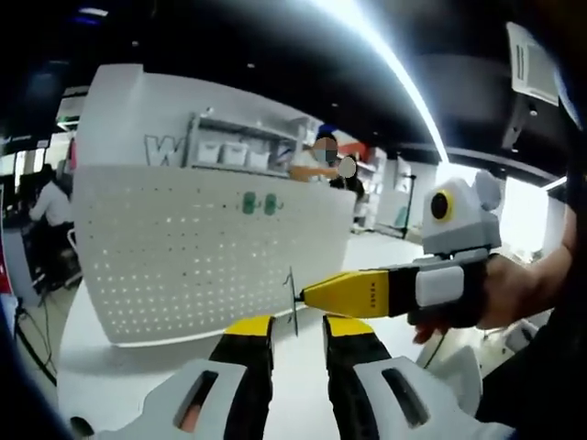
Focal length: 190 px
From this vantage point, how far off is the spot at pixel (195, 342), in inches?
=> 13.5 in
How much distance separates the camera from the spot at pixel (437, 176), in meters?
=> 4.286 m
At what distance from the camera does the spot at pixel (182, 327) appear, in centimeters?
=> 33.0 cm
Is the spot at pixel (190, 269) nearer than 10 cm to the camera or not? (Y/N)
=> N
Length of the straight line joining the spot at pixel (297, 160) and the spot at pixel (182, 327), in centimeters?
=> 266.9 cm
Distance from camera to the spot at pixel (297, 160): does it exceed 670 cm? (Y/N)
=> N
